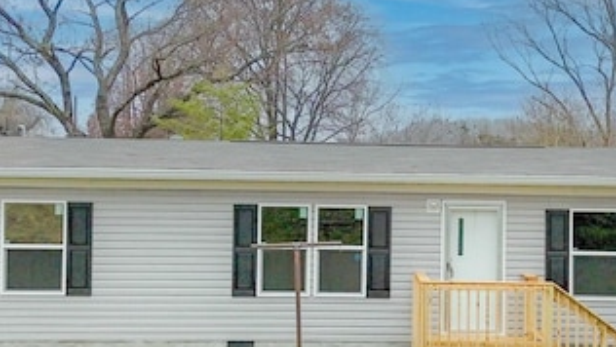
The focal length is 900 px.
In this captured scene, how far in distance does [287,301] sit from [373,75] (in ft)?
72.7

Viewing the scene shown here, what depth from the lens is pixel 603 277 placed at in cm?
1141

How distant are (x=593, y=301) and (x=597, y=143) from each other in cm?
1866

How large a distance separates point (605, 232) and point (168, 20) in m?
19.0

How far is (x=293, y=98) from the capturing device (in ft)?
103

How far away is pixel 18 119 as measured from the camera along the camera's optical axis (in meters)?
31.3

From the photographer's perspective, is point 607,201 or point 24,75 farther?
point 24,75

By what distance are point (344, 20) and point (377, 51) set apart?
1745mm

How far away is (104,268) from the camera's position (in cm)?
1161

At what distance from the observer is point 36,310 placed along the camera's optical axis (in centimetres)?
1155

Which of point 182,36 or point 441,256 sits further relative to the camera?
point 182,36

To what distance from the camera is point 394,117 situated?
33311mm

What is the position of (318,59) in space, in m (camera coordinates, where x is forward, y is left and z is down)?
(31.33, -0.40, -3.94)

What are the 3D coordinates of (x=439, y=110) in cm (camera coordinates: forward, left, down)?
(3336, -493, -238)

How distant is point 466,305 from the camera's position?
36.3ft

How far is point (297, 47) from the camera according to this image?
3027 centimetres

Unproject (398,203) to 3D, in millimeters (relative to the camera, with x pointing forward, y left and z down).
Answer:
(11543, -1176, 391)

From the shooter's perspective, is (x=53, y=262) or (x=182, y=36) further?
(x=182, y=36)

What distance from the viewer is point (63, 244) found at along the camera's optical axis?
38.1 ft

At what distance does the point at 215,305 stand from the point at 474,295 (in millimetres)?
3334

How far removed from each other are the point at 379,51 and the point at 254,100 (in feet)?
25.4
